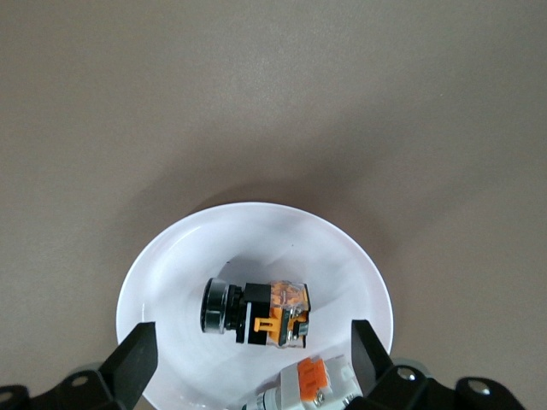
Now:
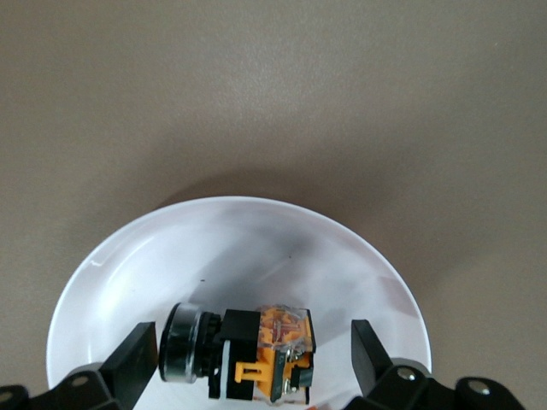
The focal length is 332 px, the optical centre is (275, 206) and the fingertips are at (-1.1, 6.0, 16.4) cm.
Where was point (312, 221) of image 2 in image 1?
[309, 220]
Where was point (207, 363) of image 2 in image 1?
[235, 319]
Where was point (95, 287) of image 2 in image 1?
[150, 268]
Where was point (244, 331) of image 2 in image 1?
[260, 296]
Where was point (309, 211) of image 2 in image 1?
[308, 213]
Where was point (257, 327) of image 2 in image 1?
[269, 294]
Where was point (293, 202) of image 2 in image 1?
[295, 205]
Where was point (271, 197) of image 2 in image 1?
[278, 202]
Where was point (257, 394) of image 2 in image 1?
[269, 340]
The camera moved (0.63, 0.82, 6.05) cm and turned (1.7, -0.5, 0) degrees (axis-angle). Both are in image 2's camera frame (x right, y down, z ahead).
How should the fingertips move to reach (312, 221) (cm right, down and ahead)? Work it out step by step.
Same point in image 1: (309, 220)
Lens distortion: small
Corrected for the turn = (309, 220) rotated by (-1.7, 0.5, 0) degrees = (312, 230)
Shift in y = 230 - 221 = 9 px, too small to triangulate
Depth by eye ~ 15.7 cm
Right of the camera = (x - centre x) * depth / focal length = (312 - 275) * 15.7 / 332 = 1.7 cm
Down from the camera = (y - centre y) * depth / focal length = (221 - 206) * 15.7 / 332 = 0.7 cm
Offset = (right, down, depth) - fingertips = (1.7, 0.7, 15.7) - (-1.1, 6.0, 16.4) = (2.8, -5.3, -0.7) cm
Between the fingers? no
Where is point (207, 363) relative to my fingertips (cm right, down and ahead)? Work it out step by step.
Same point in image 1: (235, 319)
Lens distortion: small
Corrected for the turn = (235, 319) rotated by (-1.7, 0.5, 0) degrees = (238, 330)
Shift in y = 330 - 363 = -33 px
Pixels from centre = 330 - 206 = 124 px
Depth = (focal length * move down - pixels from centre * move ahead) / shift = (332 * 0.82 - 124 * 6.05) / (-33) = (272.24 - 750.2) / (-33) = -477.96 / (-33) = 14.5 cm
Right of the camera = (x - centre x) * depth / focal length = (207 - 275) * 14.5 / 332 = -3.0 cm
Down from the camera = (y - centre y) * depth / focal length = (363 - 206) * 14.5 / 332 = 6.9 cm
Offset = (right, down, depth) - fingertips = (-3.0, 6.9, 14.5) - (-1.1, 6.0, 16.4) = (-1.9, 0.9, -1.9) cm
Between the fingers? yes
